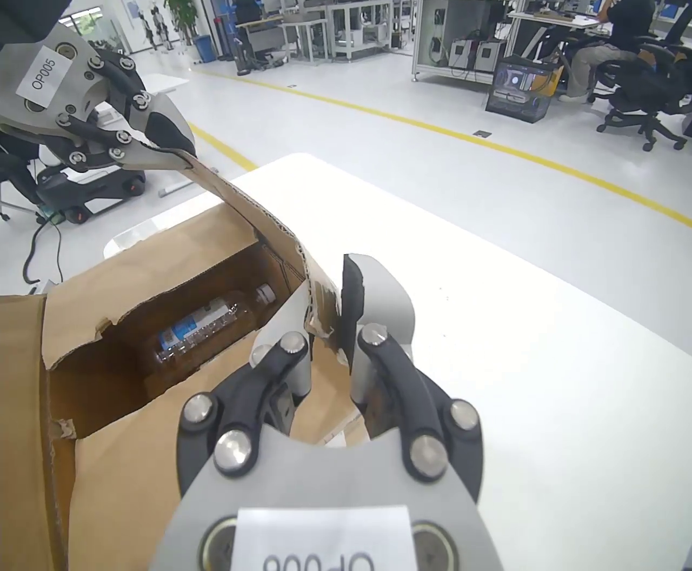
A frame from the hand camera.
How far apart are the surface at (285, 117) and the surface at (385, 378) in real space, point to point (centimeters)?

312.6 cm

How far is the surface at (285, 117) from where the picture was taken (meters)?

2.641 m

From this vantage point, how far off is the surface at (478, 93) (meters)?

2.616 m

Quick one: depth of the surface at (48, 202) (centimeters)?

148.6 cm

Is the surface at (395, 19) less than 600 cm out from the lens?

Yes

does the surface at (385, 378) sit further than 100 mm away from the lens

No

